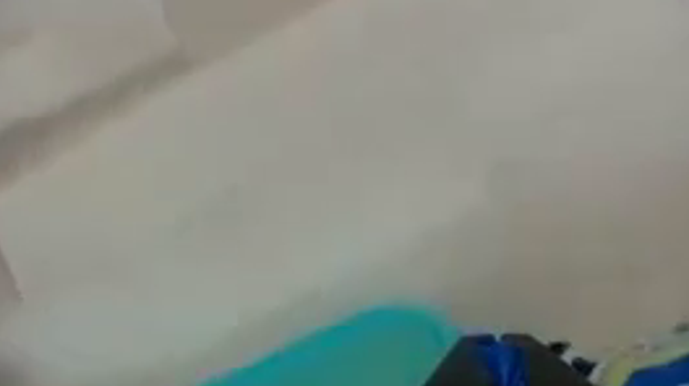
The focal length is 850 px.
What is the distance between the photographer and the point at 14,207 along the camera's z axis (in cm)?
34.4

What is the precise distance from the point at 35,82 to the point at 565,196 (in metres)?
0.209

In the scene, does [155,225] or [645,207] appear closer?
[645,207]

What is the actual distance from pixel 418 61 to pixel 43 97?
0.489 feet

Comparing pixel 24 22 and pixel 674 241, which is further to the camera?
pixel 24 22

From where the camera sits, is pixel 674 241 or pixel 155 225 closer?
pixel 674 241

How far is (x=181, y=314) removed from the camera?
1.074ft

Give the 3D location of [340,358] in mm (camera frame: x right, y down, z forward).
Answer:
(-1, 61, 312)

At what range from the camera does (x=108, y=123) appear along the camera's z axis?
33.4 cm

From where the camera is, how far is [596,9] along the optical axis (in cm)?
29.0

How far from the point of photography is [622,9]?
0.287m

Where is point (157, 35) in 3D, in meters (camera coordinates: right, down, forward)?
(-0.070, -0.060, 0.329)

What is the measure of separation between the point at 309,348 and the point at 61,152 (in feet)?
0.407

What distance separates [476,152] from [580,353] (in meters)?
0.080

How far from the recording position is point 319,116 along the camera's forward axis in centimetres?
31.4

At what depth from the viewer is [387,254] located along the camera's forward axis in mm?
308

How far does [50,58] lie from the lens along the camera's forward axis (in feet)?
1.116

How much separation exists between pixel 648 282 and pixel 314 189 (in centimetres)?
12.4

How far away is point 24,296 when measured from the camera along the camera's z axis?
0.343 metres

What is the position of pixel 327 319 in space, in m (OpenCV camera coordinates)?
(-0.006, 0.047, 0.314)

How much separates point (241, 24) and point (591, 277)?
15.8cm
